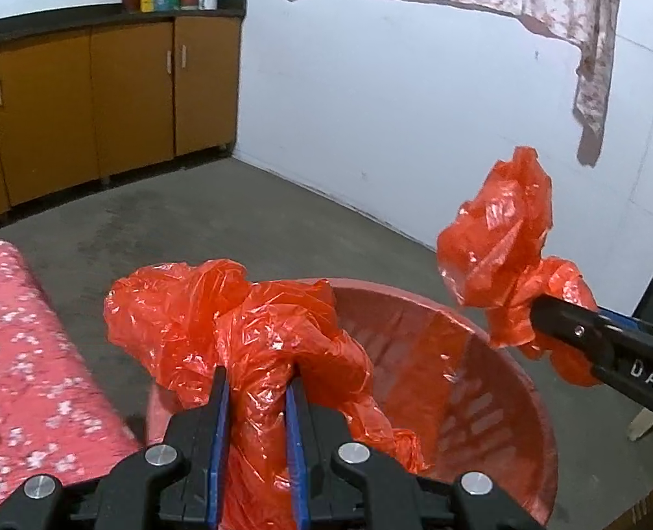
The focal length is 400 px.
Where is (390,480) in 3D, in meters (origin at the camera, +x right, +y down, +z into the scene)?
(0.013, 0.040, 0.067)

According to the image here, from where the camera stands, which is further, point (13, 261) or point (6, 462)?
point (13, 261)

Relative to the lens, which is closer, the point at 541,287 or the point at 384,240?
the point at 541,287

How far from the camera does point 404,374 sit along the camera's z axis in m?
0.37

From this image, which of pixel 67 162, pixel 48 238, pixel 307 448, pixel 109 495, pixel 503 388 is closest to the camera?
pixel 109 495

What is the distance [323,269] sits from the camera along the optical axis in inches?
50.31

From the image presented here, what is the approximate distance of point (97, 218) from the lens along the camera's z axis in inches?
52.78

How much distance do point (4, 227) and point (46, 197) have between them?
0.25 meters

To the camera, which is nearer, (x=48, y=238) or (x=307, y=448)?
(x=307, y=448)

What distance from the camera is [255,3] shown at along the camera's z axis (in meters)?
1.55

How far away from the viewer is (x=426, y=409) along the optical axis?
0.36 m

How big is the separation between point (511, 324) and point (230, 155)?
2.04m

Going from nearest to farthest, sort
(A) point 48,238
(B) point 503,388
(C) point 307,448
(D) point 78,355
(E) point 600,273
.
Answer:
(C) point 307,448, (D) point 78,355, (B) point 503,388, (E) point 600,273, (A) point 48,238

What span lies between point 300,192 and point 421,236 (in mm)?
586

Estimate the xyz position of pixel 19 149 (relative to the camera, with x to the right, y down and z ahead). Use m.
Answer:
(-1.133, -0.457, 1.134)

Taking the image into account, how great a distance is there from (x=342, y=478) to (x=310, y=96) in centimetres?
168.7

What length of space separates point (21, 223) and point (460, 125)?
1664mm

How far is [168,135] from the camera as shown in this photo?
5.440ft

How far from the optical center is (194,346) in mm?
123

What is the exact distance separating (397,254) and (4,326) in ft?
4.23

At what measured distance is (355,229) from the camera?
153.4 centimetres

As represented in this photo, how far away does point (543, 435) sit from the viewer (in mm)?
237

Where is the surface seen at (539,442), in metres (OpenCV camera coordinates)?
(0.157, 0.121, 0.235)
